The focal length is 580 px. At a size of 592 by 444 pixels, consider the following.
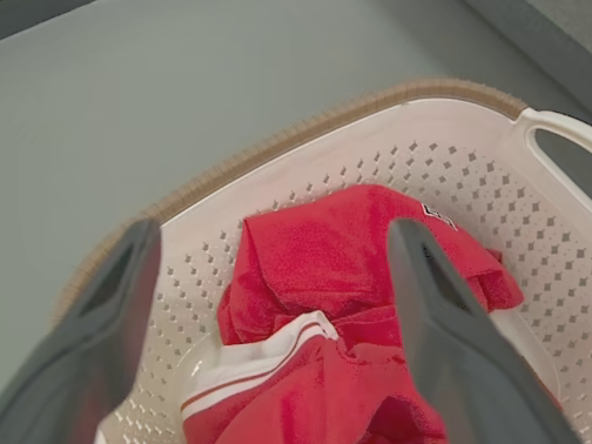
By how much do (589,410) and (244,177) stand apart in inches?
9.72

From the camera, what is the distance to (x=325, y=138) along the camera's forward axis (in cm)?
34.2

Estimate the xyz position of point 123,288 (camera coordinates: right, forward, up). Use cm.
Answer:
(-2.9, 9.4, -1.1)

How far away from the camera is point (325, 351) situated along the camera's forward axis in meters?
0.29

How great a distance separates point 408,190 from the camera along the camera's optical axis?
0.41 metres

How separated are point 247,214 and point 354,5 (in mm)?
329

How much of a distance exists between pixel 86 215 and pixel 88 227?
0.01 m

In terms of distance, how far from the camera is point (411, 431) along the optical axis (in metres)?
0.29

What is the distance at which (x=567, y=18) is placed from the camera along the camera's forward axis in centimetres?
41.1

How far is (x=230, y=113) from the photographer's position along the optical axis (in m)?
0.51

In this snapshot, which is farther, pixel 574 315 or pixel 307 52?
pixel 307 52

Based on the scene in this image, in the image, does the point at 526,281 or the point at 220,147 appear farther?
the point at 220,147

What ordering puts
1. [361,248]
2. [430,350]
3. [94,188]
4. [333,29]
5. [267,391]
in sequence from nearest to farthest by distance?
[430,350] → [267,391] → [361,248] → [94,188] → [333,29]

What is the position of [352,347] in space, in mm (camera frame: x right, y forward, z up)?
(31, 306, -67)

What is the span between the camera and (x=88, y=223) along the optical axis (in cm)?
45.9

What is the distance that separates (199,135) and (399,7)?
25.0cm

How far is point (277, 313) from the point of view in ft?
1.20

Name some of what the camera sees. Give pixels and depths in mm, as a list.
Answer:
- basket (576, 275): 354 mm
- clothing (329, 405): 278 mm
